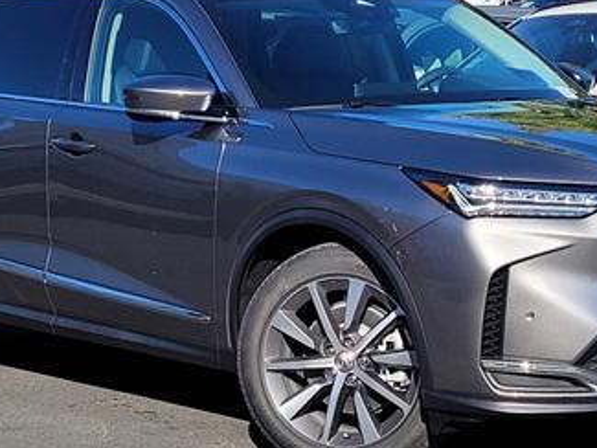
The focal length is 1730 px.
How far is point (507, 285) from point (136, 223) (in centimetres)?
172

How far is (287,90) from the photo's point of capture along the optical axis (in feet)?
20.8

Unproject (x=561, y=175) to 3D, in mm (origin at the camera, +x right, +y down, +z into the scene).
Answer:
(819, -152, 5401)

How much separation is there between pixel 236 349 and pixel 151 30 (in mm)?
1388

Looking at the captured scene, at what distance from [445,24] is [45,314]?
6.66 ft

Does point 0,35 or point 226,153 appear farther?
point 0,35

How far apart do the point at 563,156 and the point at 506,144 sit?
20 centimetres

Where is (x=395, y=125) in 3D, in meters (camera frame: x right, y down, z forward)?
(0.33, -0.33, 5.85)

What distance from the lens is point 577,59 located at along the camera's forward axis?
442 inches

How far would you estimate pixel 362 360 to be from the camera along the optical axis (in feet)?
19.1

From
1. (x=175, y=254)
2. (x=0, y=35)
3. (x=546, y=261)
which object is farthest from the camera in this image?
(x=0, y=35)

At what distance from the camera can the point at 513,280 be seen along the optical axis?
5349 millimetres

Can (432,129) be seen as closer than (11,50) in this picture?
Yes

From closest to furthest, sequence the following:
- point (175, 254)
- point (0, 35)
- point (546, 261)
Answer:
point (546, 261)
point (175, 254)
point (0, 35)

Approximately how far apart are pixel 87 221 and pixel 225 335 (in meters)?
0.85

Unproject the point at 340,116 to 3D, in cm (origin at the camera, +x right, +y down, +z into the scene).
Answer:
(15, -37, 605)

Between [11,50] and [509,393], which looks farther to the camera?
[11,50]

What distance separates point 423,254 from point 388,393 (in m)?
0.54

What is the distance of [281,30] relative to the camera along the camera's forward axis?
6.63 metres

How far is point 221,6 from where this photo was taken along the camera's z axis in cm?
664

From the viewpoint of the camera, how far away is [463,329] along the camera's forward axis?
5.42 m

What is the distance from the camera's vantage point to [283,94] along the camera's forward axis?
633 cm

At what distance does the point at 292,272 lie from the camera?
594cm
